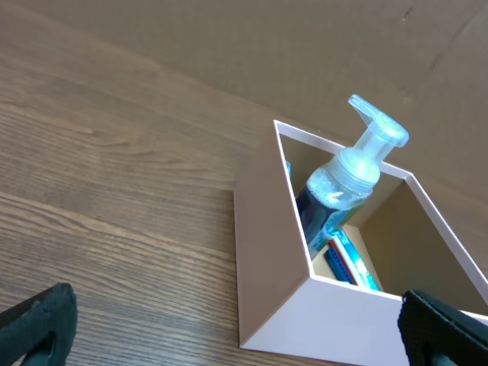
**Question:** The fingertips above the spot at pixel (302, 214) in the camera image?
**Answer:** No.

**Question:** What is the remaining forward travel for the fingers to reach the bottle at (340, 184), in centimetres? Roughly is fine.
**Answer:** 18 cm.

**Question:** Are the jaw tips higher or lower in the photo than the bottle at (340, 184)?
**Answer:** Lower.

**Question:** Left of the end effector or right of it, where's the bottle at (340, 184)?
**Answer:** Right.

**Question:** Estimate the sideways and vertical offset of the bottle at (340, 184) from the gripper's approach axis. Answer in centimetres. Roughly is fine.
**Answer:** Right 8 cm; down 5 cm.

